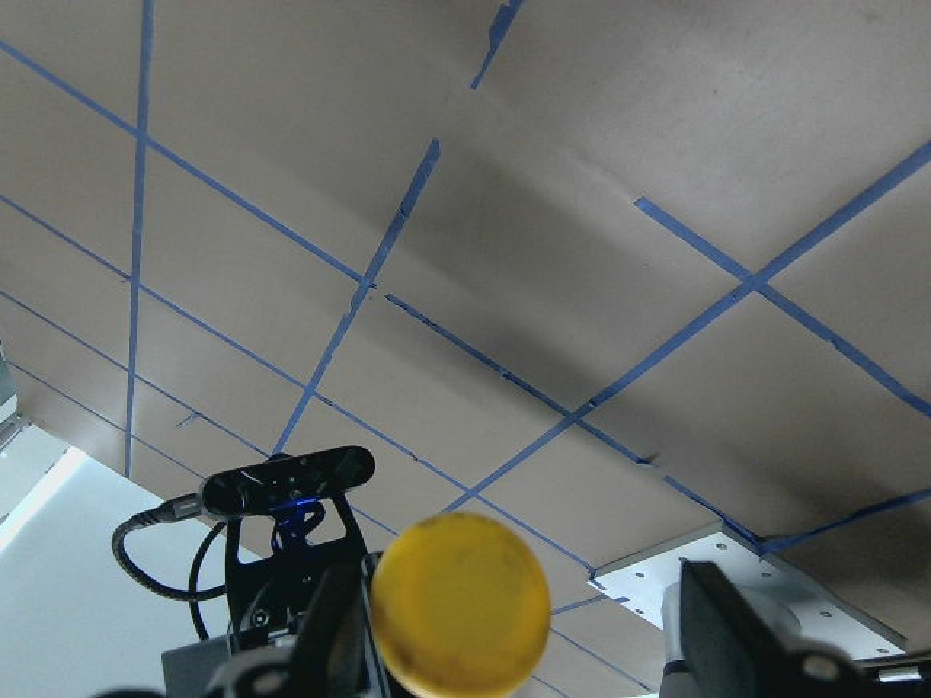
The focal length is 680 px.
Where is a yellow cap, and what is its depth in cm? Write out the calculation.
Location: (460, 595)
Endpoints: (373, 605), (549, 605)
Apparent size = 549 - 373 = 176 px
Real size ~ 3.7 cm
Depth = focal length * real size / apparent size = 680 * 3.7 / 176 = 14.3 cm
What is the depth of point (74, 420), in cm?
123.1
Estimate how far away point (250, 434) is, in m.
0.986
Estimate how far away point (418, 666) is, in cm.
13.4
